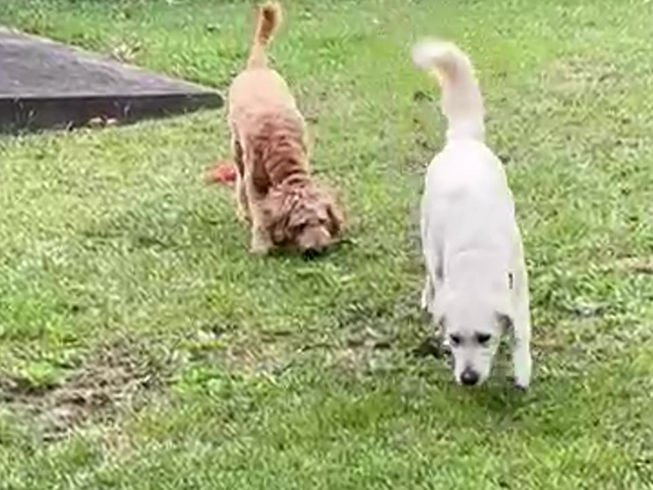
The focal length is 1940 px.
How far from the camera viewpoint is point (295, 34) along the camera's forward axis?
11.5 meters

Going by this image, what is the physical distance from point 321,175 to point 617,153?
4.19 ft

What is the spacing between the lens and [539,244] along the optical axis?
6.56 m

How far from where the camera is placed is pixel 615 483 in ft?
14.3

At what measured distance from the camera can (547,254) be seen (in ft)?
21.1

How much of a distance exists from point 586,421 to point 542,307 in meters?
1.11

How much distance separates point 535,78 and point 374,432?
5.51 metres

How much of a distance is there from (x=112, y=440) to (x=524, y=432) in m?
1.01

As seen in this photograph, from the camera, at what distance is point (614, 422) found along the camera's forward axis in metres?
4.76

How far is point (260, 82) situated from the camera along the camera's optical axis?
7.02 m

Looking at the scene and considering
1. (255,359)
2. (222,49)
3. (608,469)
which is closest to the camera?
(608,469)

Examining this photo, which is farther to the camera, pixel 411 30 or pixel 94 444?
pixel 411 30

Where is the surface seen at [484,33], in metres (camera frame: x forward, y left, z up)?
(11.45, -0.93, 1.25)

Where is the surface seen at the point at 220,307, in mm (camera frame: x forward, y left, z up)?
(5934, 324, -190)

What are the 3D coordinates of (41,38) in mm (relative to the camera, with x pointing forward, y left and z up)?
(11289, 1651, 1195)

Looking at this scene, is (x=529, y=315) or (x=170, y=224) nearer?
(x=529, y=315)

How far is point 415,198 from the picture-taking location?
24.0 ft

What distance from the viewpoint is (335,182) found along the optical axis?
7.71m

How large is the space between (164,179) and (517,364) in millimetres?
3185

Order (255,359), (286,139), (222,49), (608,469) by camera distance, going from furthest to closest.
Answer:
(222,49) → (286,139) → (255,359) → (608,469)

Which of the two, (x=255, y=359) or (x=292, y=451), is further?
(x=255, y=359)

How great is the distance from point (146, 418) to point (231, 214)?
2367 mm

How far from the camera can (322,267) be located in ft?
21.0
